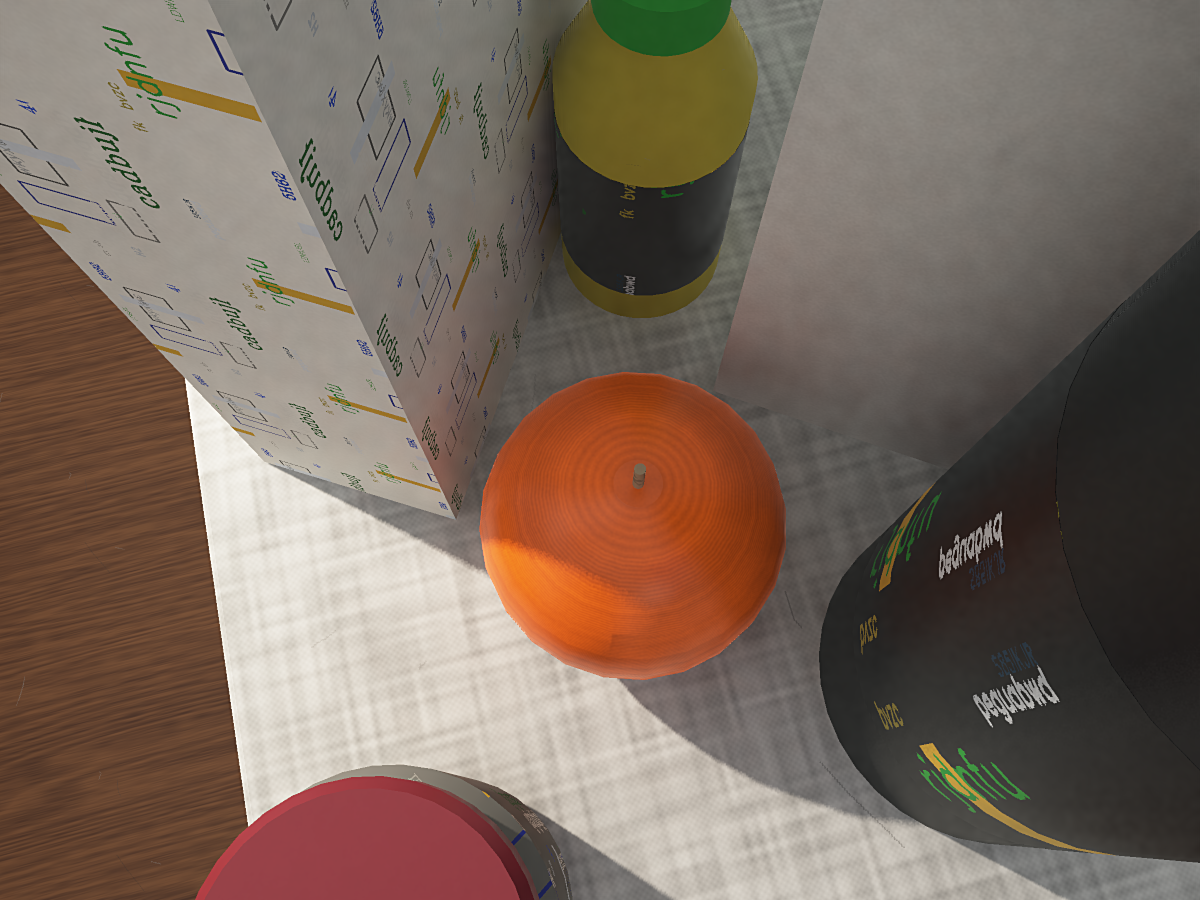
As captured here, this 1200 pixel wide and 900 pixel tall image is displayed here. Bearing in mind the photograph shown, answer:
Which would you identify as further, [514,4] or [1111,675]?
[514,4]

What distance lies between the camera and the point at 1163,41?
146mm

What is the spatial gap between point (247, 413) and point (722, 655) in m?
0.14

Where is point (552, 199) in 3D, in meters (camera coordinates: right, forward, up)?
(-0.014, 0.300, 0.071)

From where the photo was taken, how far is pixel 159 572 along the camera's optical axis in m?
1.09

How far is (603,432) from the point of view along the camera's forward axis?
0.769ft

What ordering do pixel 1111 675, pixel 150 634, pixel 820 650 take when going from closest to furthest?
pixel 1111 675 < pixel 820 650 < pixel 150 634

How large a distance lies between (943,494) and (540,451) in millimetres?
88

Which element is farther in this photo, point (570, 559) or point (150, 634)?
point (150, 634)

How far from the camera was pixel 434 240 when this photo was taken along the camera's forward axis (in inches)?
7.97

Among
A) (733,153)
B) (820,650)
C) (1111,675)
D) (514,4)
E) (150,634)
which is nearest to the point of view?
(1111,675)

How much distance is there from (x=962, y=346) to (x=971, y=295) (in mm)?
22

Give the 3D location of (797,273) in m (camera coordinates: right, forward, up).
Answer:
(0.044, 0.235, 0.039)

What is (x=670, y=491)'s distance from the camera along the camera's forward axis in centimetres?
22.8

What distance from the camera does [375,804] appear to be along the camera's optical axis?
173 millimetres

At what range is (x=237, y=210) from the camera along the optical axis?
150 mm

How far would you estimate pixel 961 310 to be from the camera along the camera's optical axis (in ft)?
0.74

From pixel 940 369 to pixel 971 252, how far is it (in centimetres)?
5.1

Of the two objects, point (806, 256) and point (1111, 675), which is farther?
point (806, 256)

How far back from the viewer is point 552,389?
31.0cm

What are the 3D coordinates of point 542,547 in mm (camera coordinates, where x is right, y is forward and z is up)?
(-13, 231, -21)

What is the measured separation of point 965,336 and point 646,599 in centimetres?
9.2

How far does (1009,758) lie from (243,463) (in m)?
0.22
